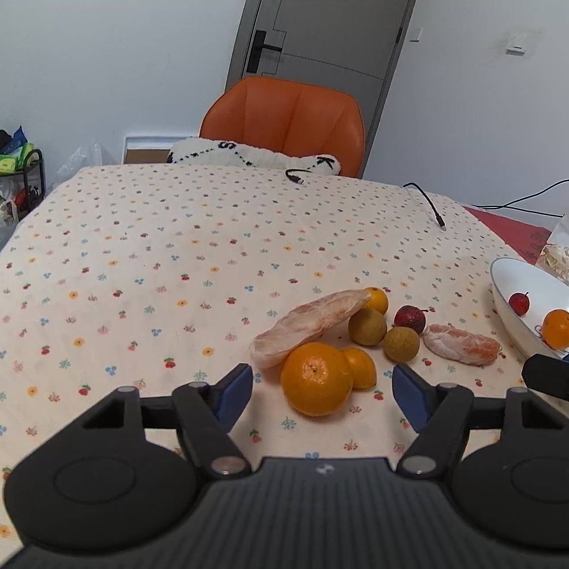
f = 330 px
Which direction should a lid resting on the big orange at (317, 374) be shifted in the image to cover the dark red fruit at (409, 317) instead, right or left?
Right.

Pushing the big orange at (317, 374) in a straight line until it touches the dark red fruit at (409, 317): which way does the big orange at (317, 374) travel in the camera's view, right or left?
Right.

Would the test x > width / 2 evaluate to true for the white plate at (511, 275)?
Yes.

